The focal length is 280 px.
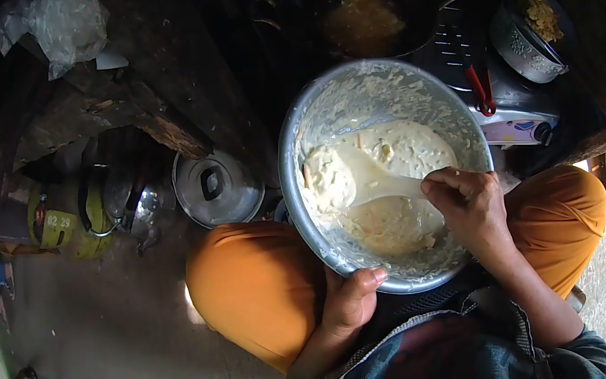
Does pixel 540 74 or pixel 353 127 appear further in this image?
pixel 540 74

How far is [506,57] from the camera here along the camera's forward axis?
0.40m

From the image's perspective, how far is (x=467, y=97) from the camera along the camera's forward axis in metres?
0.46

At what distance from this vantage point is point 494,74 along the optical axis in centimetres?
44.2

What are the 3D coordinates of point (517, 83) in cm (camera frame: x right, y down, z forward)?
(46.3, -24.8, 43.6)

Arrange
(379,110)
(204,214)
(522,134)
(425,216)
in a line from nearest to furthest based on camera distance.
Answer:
(425,216), (379,110), (522,134), (204,214)

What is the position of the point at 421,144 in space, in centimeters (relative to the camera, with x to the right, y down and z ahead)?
(14.5, -5.8, 31.6)

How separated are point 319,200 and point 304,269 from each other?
75 mm

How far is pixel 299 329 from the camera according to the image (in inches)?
10.19

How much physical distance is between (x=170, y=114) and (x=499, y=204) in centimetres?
32.9

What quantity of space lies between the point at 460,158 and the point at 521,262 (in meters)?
0.16

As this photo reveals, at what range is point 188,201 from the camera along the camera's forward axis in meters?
0.63

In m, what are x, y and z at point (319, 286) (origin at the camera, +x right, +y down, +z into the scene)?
(0.016, 0.103, 0.280)

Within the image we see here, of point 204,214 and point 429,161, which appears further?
point 204,214

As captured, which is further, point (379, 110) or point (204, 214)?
point (204, 214)

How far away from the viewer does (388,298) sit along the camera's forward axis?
0.850 feet

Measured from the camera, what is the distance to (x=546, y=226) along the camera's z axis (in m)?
0.23

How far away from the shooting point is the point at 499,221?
7.40 inches

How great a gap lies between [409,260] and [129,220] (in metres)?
0.57

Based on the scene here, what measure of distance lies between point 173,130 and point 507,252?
0.36 meters

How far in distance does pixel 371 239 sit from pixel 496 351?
0.592ft

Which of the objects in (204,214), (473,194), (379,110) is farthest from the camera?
(204,214)

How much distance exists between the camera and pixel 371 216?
0.30 m
